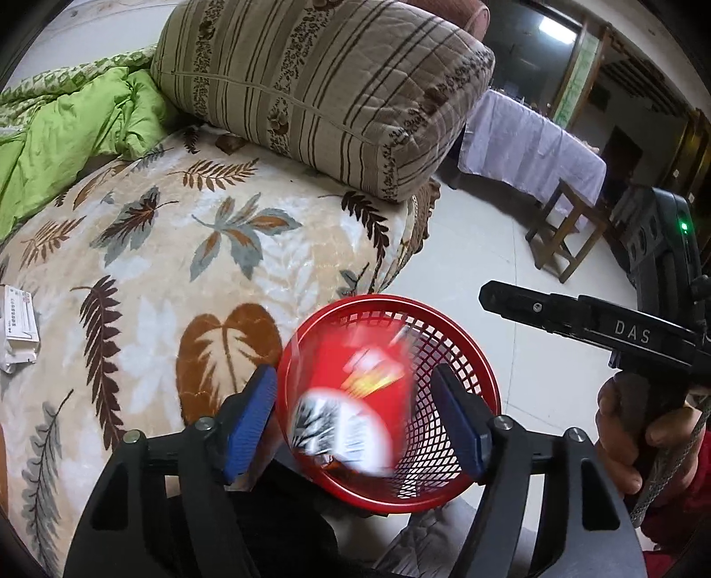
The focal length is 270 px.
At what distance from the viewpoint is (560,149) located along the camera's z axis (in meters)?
1.123

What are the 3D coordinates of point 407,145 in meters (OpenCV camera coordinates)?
(0.071, -0.204, 0.324)

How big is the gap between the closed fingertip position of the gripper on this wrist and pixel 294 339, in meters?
0.107

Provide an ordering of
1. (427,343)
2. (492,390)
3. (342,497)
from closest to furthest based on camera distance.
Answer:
(342,497), (492,390), (427,343)

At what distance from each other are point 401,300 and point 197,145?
0.573 meters

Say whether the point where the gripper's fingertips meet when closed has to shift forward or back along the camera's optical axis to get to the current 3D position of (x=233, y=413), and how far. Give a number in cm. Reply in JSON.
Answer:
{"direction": "back", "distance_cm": 5.0}

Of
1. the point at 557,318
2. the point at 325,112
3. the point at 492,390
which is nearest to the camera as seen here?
the point at 557,318

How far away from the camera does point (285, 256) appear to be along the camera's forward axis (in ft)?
0.996

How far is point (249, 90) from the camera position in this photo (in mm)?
383

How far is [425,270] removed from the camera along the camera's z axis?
103.0 cm

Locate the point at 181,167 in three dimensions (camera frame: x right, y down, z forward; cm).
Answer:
(-33.0, -24.6, 40.3)

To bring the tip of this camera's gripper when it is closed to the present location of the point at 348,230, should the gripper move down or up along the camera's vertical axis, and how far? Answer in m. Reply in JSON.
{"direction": "up", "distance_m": 0.124}

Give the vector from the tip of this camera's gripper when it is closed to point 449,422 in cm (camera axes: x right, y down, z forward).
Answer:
(3.4, 1.0, -4.5)

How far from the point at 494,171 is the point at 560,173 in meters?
0.457

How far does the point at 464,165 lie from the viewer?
1.505 meters

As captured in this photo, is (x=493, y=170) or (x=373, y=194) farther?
(x=493, y=170)

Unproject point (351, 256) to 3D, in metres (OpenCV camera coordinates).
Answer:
(-0.004, -0.050, 0.343)

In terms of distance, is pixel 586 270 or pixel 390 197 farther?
pixel 586 270

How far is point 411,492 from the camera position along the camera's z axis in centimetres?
17.6

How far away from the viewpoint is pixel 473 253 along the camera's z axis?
3.874ft

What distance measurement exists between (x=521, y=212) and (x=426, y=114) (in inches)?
74.82

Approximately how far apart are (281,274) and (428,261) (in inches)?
34.68

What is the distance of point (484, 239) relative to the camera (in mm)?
1296

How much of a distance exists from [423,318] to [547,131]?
1687 mm

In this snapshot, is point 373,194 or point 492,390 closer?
point 492,390

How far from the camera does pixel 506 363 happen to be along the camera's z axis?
802 millimetres

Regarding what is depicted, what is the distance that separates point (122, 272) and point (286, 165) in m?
0.351
